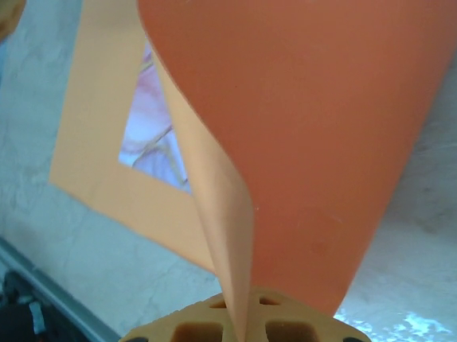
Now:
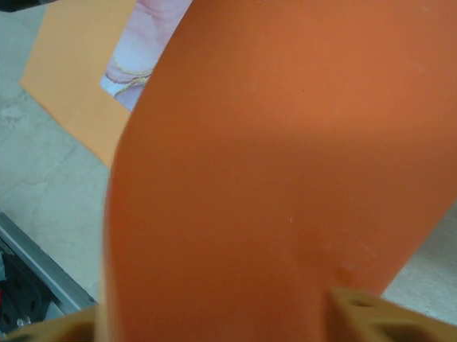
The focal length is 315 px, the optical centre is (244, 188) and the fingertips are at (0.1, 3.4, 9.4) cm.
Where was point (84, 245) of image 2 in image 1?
[109, 288]
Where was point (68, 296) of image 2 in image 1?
[100, 338]
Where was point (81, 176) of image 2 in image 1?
[102, 228]
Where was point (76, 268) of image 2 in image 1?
[104, 310]
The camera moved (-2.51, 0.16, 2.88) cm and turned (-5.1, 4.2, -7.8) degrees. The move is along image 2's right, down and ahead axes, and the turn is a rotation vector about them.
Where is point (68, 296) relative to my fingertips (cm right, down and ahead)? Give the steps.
In image 1: (100, 338)
Lens distortion: small
Without the rotation = (100, 338) rotated by (5.1, -4.2, 7.8) degrees = (59, 288)
Shift in x = 59 − 68 = -9 px, too small to triangulate
Depth by eye ≈ 28.9 cm
Right of the camera ≈ -16.4 cm
Down from the camera ≈ 10.0 cm
Offset = (right, down, depth) − fingertips = (-16.4, 10.0, 28.9) − (0.1, 3.4, 9.4) = (-16.5, 6.6, 19.5) cm
Would closing now pinch that exact spot? no
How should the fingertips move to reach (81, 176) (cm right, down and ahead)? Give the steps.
In image 1: (102, 228)
Lens distortion: small
Without the rotation = (102, 228) rotated by (5.1, -4.2, 7.8) degrees = (72, 179)
Shift in x = 72 − 81 = -9 px, too small to triangulate
Depth by eye ≈ 29.3 cm
Right of the camera = (x − centre x) × depth / focal length = (81 − 244) × 29.3 / 315 = -15.2 cm
Down from the camera = (y − centre y) × depth / focal length = (176 − 188) × 29.3 / 315 = -1.1 cm
Offset = (right, down, depth) − fingertips = (-15.2, -1.1, 29.3) − (0.1, 3.4, 9.4) = (-15.3, -4.5, 19.9) cm
Would closing now pinch that exact spot? no
